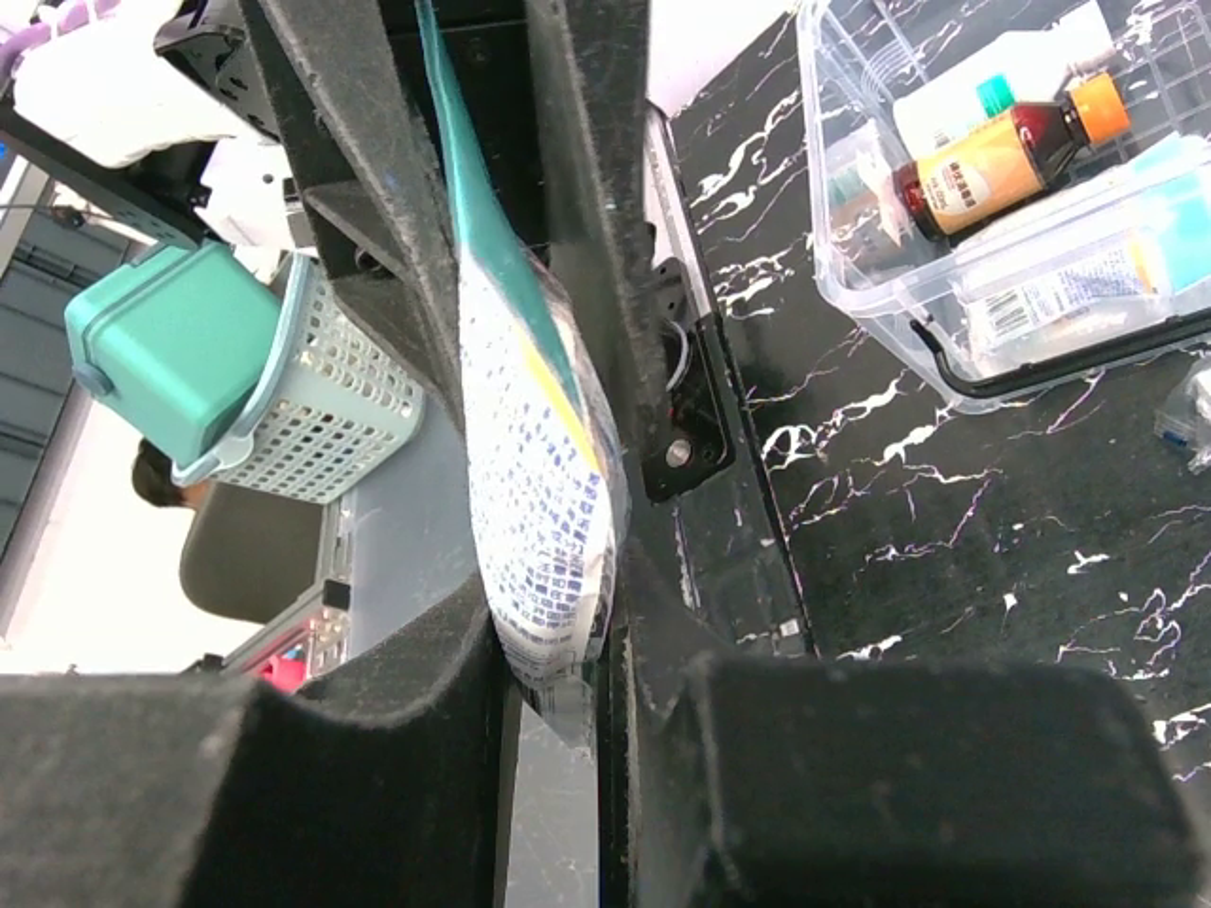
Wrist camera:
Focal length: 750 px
What's the depth to the white bottle at (1035, 65)?
1. 0.619 m
2. 0.369 m

2

How long would the orange cap at (1104, 114) be if I held it up to a ruler?
1. 0.062 m
2. 0.013 m
3. 0.028 m
4. 0.006 m

3

Tell me the distance between the camera and the orange cap at (1104, 114).
1. 1.504 m
2. 0.341 m
3. 3.160 m
4. 0.716 m

2

